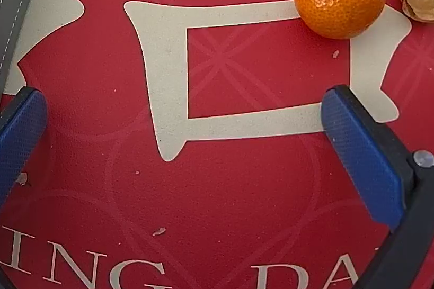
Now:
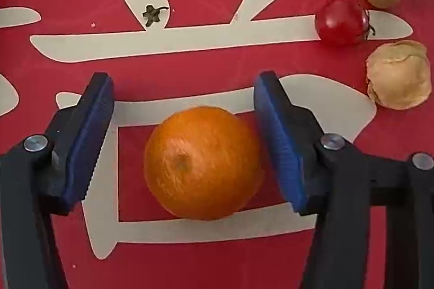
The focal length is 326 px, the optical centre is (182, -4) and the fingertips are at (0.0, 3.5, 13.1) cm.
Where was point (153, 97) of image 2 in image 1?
[219, 3]
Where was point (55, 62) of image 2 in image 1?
out of view
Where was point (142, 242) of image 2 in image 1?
[212, 138]
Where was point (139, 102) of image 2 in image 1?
[206, 7]
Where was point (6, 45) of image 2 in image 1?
out of view
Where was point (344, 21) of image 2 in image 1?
out of view
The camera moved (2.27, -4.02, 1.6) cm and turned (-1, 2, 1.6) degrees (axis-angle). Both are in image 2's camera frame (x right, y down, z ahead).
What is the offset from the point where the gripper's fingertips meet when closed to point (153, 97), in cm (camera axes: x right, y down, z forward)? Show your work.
Same point in image 1: (219, 3)
Lens distortion: small
Without the rotation = (219, 3) rotated by (1, -2, -1.6) degrees = (208, -4)
Shift in y = -4 − 97 = -101 px
Pixels from centre = -4 − (-4) = 0 px
Depth = (focal length × move down − pixels from centre × move ahead) / shift = (326 × (-4.02) − 0 × 1.6) / (-101) = (-1310.52 − 0) / (-101) = -1310.52 / (-101) = 13.0 cm
Right of the camera = (x − centre x) × depth / focal length = (153 − 182) × 13.0 / 326 = -1.2 cm
Down from the camera = (y − centre y) × depth / focal length = (97 − (-4)) × 13.0 / 326 = 4.0 cm
Offset = (right, down, depth) − fingertips = (-1.2, 4.0, 13.0) − (0.0, 3.5, 13.1) = (-1.2, 0.5, -0.1) cm
Between the fingers? yes
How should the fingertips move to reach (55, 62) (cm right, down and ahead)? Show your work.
Same point in image 1: out of view, so can't triangulate
Depth by eye ≈ 13.5 cm
Right of the camera ≈ -5.7 cm
Down from the camera ≈ 2.9 cm
Offset = (right, down, depth) − fingertips = (-5.7, 2.9, 13.5) − (0.0, 3.5, 13.1) = (-5.7, -0.6, 0.4) cm
Between the fingers? no
